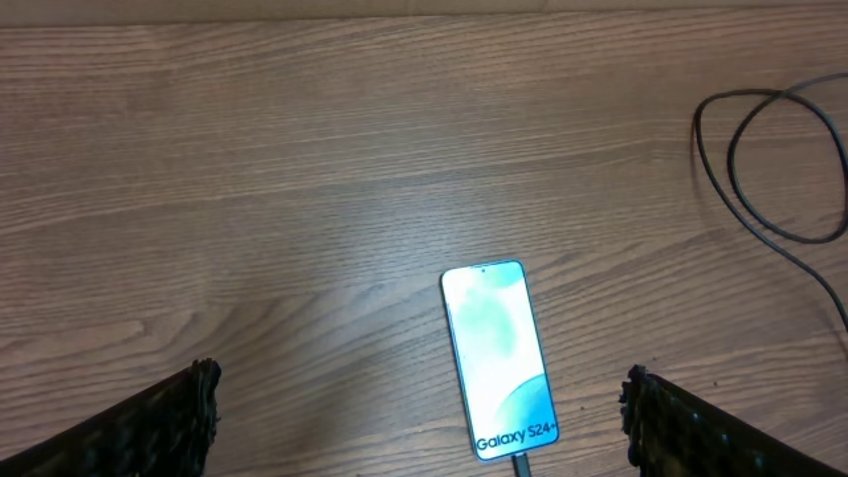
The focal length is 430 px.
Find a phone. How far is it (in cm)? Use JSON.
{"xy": [505, 384], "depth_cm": 35.9}
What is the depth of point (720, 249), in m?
0.433
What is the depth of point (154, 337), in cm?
32.7
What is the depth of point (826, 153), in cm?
48.4
